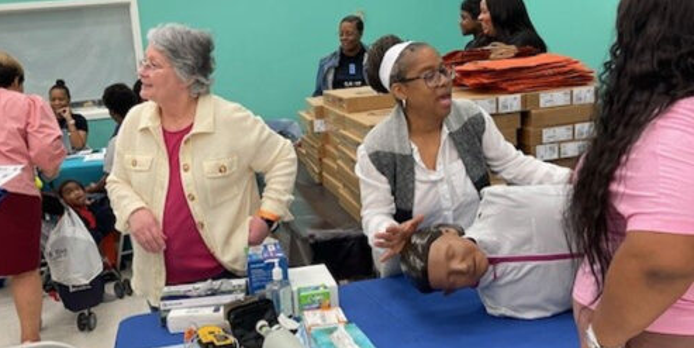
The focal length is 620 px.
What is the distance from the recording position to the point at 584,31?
152 inches

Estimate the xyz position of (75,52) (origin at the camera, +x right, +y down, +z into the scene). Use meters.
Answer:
(-2.27, -1.01, 5.06)

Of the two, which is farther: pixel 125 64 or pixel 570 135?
pixel 125 64

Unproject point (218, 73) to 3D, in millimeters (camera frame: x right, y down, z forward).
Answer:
(-1094, -853, 5236)

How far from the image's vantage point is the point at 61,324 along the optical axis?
3.37 meters

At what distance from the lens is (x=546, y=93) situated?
2.44 meters

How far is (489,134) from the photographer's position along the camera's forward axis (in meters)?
1.98

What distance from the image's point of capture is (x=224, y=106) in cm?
197

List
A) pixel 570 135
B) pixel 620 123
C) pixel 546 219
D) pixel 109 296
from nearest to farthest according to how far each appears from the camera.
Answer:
1. pixel 620 123
2. pixel 546 219
3. pixel 570 135
4. pixel 109 296

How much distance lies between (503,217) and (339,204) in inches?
64.0

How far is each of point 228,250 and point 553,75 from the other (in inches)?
56.9

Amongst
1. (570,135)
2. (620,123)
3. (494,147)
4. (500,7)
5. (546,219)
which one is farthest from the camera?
(500,7)

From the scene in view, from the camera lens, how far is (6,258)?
2.70m

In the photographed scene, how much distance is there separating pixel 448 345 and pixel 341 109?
5.73ft

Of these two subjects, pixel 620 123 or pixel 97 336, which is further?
pixel 97 336

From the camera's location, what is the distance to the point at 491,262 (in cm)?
156

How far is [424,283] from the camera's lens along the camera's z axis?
1596 millimetres

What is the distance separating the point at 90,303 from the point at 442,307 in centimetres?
232

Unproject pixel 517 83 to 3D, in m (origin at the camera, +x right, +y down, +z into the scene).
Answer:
(0.66, -0.35, 2.44)

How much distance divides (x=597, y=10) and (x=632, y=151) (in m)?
3.10

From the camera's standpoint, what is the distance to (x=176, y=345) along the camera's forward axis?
149 centimetres

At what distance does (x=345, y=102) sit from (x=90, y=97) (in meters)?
3.19

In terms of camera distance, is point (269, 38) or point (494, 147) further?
point (269, 38)
